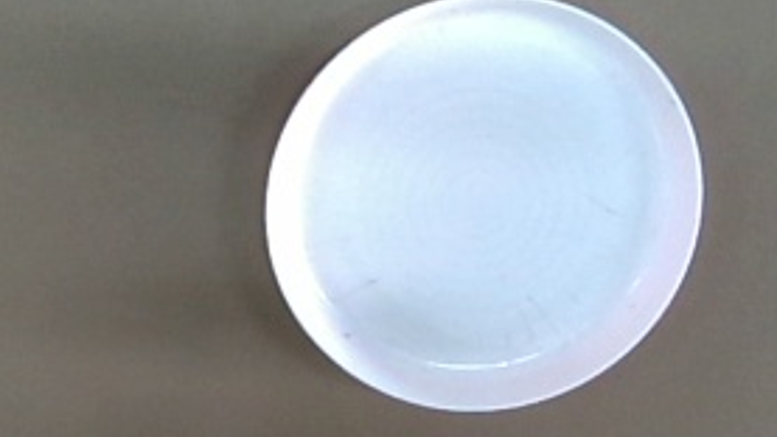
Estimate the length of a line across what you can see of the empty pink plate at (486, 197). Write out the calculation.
Physical size ≈ 18.4 cm
Edges: (267, 204), (702, 204)
Size in the image = 702 - 267 = 435 px
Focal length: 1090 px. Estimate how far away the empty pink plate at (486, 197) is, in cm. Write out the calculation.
Distance from the camera = focal length × physical size / size in the image = 1090 × 18.4 / 435 = 46.1 cm
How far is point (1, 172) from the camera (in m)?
0.480
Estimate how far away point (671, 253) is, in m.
0.468
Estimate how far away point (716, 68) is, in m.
0.451
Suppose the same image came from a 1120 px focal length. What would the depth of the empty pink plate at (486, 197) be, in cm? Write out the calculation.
Distance from the camera = focal length × physical size / size in the image = 1120 × 18.4 / 435 = 47.4 cm
